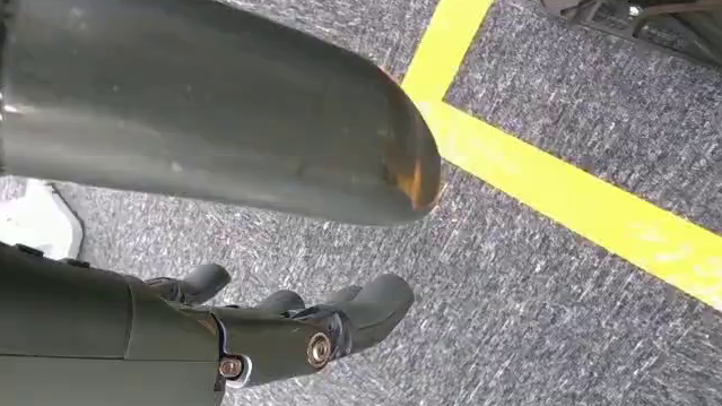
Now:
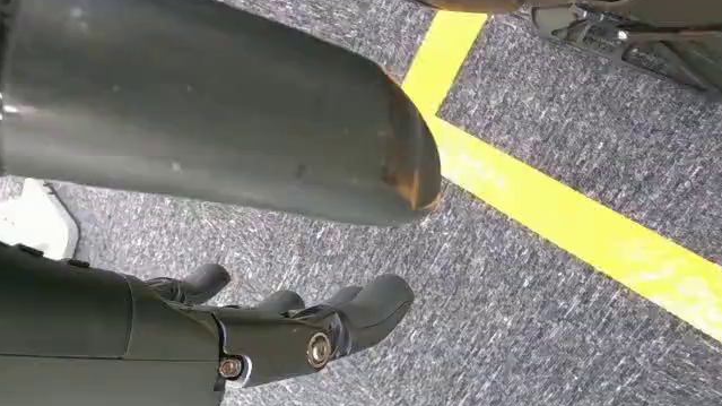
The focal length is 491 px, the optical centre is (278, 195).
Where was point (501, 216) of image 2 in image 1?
[511, 201]
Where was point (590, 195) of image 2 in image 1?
[602, 176]
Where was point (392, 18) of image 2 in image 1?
[396, 4]
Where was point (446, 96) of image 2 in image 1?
[453, 81]
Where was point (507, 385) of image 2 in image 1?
[521, 372]
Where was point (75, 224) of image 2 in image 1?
[79, 223]
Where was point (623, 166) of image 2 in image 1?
[635, 146]
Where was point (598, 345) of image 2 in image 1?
[613, 329]
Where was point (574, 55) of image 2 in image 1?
[583, 35]
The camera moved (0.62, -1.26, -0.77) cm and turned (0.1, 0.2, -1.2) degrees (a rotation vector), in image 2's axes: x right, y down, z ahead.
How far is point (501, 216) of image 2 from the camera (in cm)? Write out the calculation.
Same point in image 1: (511, 201)
Lens distortion: small
Without the rotation = (511, 201) rotated by (-0.1, -0.2, 1.2) degrees = (509, 207)
Shift in y = 207 - 216 = -9 px, too small to triangulate
Estimated depth: about 61.8 cm
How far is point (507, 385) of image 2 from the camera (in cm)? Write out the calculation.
Same point in image 1: (521, 372)
Lens distortion: small
Without the rotation = (521, 372) rotated by (-0.1, -0.2, 1.2) degrees = (515, 378)
Shift in x = 515 - 507 = 8 px, too small to triangulate
Estimated depth: about 63.5 cm
